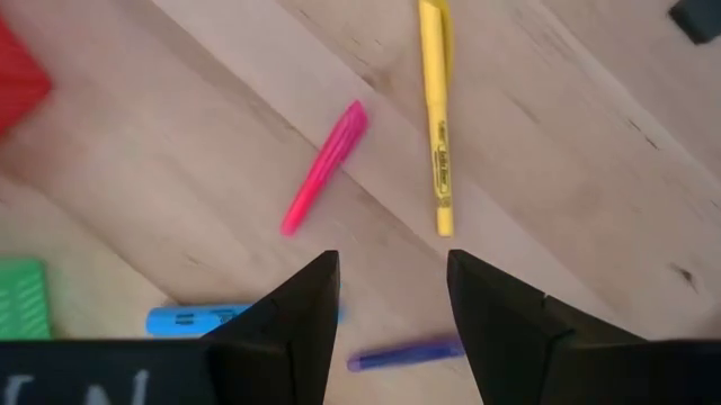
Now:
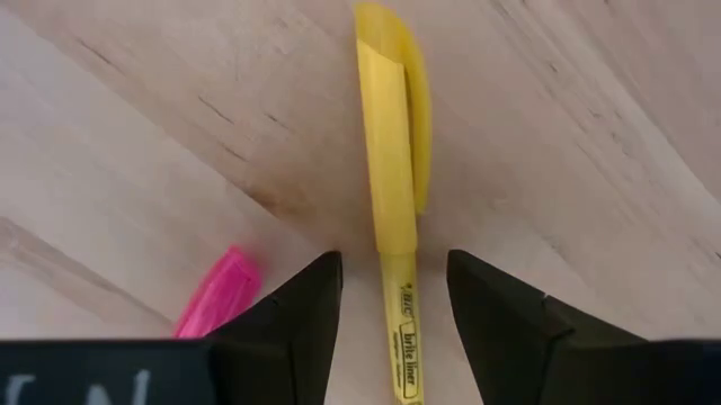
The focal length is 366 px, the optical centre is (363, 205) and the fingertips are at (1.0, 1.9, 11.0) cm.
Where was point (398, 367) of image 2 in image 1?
[437, 173]
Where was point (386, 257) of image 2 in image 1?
[431, 104]
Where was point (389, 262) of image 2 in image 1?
[432, 107]
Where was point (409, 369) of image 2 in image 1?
[443, 174]
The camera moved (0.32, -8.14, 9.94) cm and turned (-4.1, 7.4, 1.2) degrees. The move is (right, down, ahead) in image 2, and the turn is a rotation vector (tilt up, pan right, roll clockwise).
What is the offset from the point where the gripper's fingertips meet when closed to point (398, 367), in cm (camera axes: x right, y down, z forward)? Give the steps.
Same point in image 1: (437, 173)
Lens distortion: small
With the camera's turn undone = (437, 173) rotated by (4.1, -7.4, -1.2) degrees = (388, 146)
Parallax in y = 146 - 367 = -221 px
Pixels from centre = 146 - 205 = -59 px
Depth = (focal length · move down - pixels from centre · move ahead) / parallax = (366 · (-8.14) - (-59) · 9.94) / (-221) = (-2979.24 - (-586.46)) / (-221) = -2392.78 / (-221) = 10.8 cm
Right of the camera = (x - centre x) · depth / focal length = (398 - 363) · 10.8 / 366 = 1.0 cm
Down from the camera = (y - centre y) · depth / focal length = (367 - 205) · 10.8 / 366 = 4.8 cm
From the fingertips = (right, down, depth) - fingertips = (1.0, 4.8, 10.8) - (1.0, 1.9, 11.0) = (0.0, 2.9, -0.2) cm
Between the fingers? no
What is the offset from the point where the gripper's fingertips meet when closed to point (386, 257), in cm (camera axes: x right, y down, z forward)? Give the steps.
Same point in image 1: (431, 104)
Lens distortion: small
With the camera's turn undone = (431, 104) rotated by (4.1, -7.4, -1.2) degrees = (382, 76)
Parallax in y = 76 - 257 = -181 px
Pixels from centre = 76 - 205 = -129 px
Depth = (focal length · move down - pixels from centre · move ahead) / parallax = (366 · (-8.14) - (-129) · 9.94) / (-181) = (-2979.24 - (-1282.26)) / (-181) = -1696.98 / (-181) = 9.4 cm
Right of the camera = (x - centre x) · depth / focal length = (386 - 363) · 9.4 / 366 = 0.6 cm
Down from the camera = (y - centre y) · depth / focal length = (257 - 205) · 9.4 / 366 = 1.3 cm
From the fingertips = (right, down, depth) - fingertips = (0.6, 1.3, 9.4) - (1.0, 1.9, 11.0) = (-0.4, -0.6, -1.6) cm
Between the fingers? maybe
